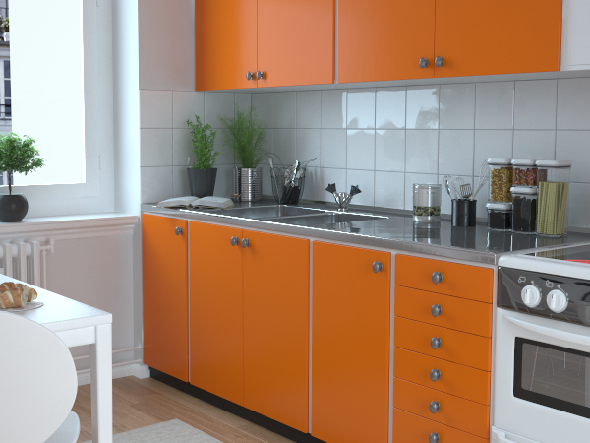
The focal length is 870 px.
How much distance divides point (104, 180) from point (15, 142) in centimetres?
62

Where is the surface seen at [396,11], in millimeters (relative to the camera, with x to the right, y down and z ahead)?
(381, -787, 3254)

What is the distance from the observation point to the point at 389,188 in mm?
3848

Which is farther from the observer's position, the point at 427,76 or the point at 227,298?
the point at 227,298

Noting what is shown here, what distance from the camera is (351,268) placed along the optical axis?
3.08 meters

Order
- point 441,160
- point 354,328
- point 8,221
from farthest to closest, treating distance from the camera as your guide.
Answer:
point 8,221
point 441,160
point 354,328

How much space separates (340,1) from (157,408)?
1.91 meters

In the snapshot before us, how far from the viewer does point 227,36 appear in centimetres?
411

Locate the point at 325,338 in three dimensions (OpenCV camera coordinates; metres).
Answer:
(0.11, 0.43, 3.22)

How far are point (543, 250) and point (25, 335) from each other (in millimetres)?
1571

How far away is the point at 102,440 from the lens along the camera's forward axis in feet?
7.20

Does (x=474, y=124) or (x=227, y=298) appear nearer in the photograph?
(x=474, y=124)

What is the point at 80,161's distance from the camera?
4283 millimetres

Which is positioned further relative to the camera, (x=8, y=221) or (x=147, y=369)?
(x=147, y=369)

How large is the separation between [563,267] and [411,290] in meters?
0.59

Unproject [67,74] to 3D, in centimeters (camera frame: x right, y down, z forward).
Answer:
(-110, -71, 420)

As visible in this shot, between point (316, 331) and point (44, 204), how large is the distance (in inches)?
65.9

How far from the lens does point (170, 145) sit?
431 cm

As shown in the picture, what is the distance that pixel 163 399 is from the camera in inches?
157

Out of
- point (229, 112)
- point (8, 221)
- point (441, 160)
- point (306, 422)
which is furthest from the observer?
point (229, 112)

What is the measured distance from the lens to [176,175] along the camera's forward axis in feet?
14.2

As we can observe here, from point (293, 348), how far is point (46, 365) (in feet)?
5.28

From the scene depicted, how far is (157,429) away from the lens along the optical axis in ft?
11.7
